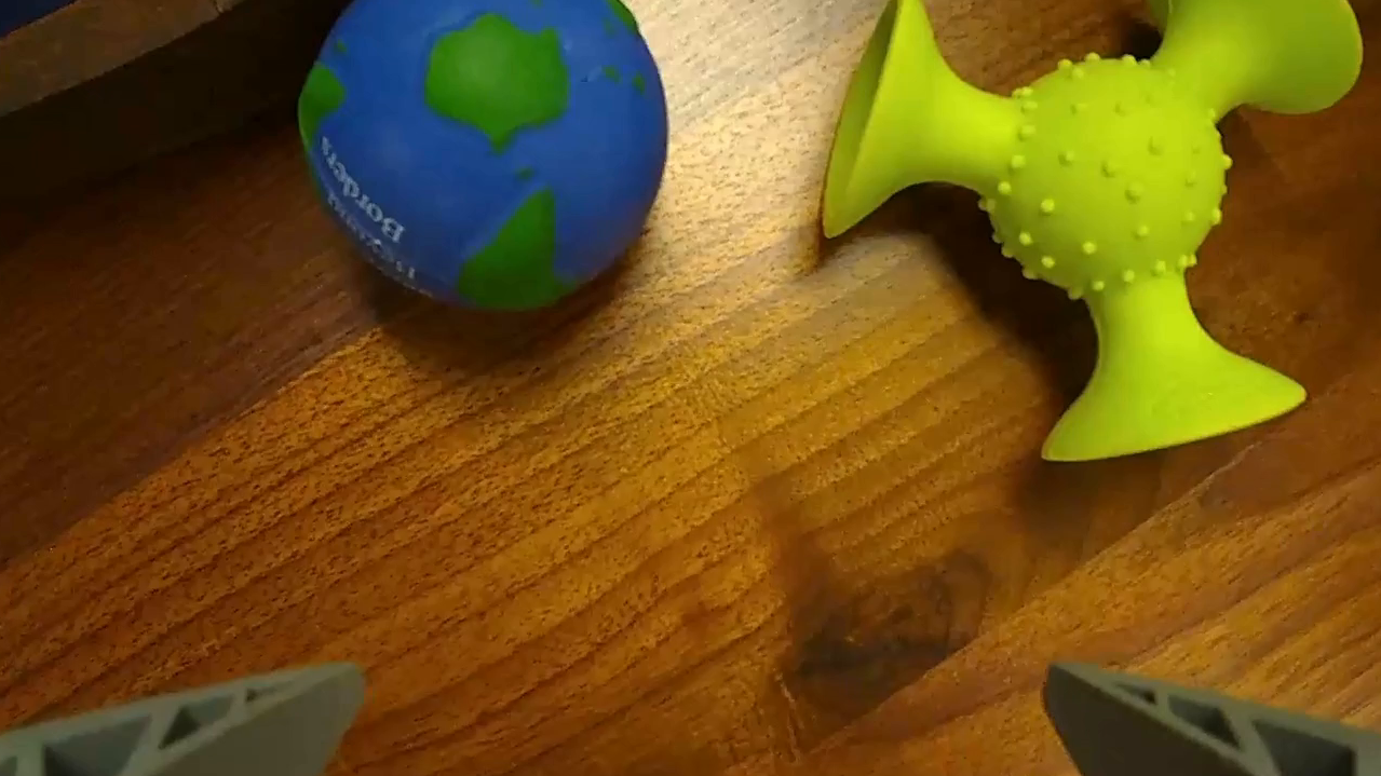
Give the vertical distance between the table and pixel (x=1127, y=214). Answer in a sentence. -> Its height is 4.0 centimeters.
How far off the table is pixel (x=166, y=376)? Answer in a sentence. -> It's 0.0 centimeters up.
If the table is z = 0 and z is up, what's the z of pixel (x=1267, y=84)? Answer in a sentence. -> It's 3.2 centimeters up.
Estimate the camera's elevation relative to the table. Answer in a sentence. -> The camera is at 22.3 centimeters.
